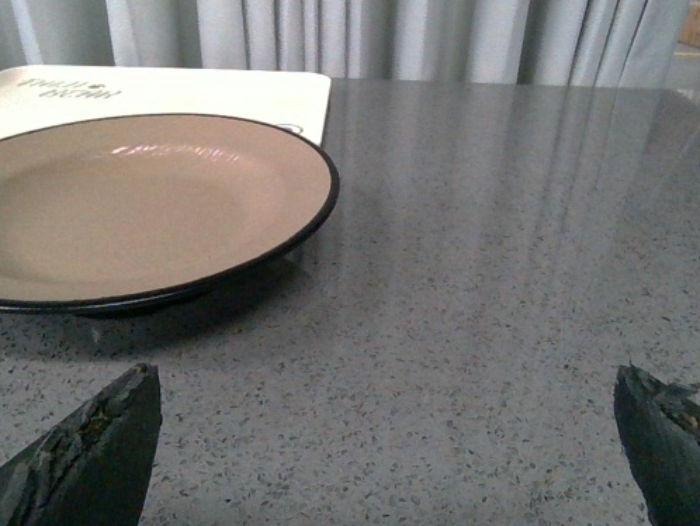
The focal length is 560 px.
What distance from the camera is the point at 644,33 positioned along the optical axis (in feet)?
2.231

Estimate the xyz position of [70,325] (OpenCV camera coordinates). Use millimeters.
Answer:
(-133, 30, 261)

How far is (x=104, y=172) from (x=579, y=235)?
308 mm

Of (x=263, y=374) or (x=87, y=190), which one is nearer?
(x=263, y=374)

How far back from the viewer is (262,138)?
0.357 meters

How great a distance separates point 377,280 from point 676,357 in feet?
0.481

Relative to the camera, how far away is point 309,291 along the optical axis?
0.295 meters

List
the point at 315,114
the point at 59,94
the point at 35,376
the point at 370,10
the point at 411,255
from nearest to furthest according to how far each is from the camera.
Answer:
the point at 35,376, the point at 411,255, the point at 315,114, the point at 59,94, the point at 370,10

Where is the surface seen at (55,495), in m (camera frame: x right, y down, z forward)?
(-0.036, 0.029, 0.068)

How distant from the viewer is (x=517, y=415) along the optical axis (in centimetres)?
22.6

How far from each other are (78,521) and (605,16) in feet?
2.482

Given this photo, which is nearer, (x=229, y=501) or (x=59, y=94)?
(x=229, y=501)

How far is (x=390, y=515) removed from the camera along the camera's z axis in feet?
0.607

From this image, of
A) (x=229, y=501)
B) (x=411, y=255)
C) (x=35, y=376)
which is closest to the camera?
(x=229, y=501)

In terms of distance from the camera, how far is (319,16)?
66.7 cm

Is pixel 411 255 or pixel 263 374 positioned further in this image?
pixel 411 255

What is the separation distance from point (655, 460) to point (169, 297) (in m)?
0.165

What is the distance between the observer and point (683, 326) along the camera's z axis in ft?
0.926

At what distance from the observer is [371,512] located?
0.607 ft

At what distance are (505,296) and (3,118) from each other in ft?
1.659

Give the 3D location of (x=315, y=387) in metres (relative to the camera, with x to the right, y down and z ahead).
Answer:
(-0.015, 0.052, 0.234)

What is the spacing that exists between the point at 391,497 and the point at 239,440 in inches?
2.33

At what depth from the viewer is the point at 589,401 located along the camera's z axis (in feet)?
0.768
